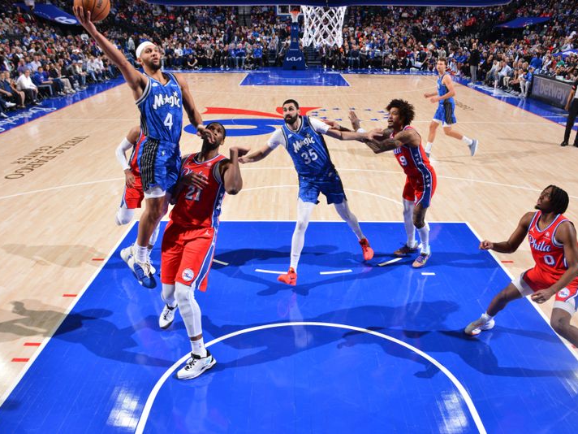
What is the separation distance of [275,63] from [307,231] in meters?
22.1

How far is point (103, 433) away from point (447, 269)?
12.6ft

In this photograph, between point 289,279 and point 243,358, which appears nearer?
point 243,358

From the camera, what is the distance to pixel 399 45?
27287 millimetres

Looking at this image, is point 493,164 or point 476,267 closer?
point 476,267

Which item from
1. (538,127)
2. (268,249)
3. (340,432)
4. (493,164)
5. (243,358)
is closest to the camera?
(340,432)

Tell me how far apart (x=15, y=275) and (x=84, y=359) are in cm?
191

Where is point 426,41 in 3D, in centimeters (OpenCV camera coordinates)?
(821, -1048, 3028)

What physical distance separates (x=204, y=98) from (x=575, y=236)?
14.2 metres

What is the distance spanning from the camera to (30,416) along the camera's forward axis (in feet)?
11.5

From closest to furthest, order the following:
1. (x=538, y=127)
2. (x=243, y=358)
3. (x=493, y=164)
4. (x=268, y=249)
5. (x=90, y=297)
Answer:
(x=243, y=358), (x=90, y=297), (x=268, y=249), (x=493, y=164), (x=538, y=127)

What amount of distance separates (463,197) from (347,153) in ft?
10.3

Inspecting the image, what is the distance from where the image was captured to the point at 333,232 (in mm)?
6616

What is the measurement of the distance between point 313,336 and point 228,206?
11.3 feet

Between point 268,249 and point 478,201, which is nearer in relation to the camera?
point 268,249

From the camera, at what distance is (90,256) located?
5.90 meters

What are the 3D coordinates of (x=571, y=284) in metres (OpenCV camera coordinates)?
(2.13, 0.51, 3.84)

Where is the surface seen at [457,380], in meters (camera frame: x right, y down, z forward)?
(1.29, 1.25, 3.89)

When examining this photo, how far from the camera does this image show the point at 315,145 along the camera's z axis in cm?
509

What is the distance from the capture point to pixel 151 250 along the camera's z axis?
572cm

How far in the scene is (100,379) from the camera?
3893 millimetres

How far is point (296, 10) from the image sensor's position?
80.5 feet

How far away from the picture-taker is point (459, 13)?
31982mm
